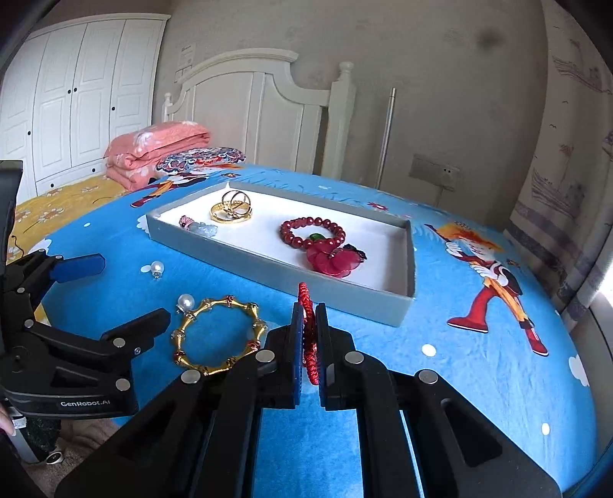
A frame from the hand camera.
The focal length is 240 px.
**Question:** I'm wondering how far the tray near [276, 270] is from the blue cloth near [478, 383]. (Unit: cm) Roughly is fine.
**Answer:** 19

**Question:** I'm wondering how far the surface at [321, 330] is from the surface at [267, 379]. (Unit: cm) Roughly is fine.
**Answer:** 3

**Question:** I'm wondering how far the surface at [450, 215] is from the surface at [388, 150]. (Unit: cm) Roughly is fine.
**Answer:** 42

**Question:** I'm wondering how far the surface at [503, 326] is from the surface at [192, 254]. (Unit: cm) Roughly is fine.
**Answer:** 34

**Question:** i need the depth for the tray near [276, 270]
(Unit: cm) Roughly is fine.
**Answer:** 19

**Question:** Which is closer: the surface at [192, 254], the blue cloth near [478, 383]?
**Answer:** blue cloth near [478, 383]

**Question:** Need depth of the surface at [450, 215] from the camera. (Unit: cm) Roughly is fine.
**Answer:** 48

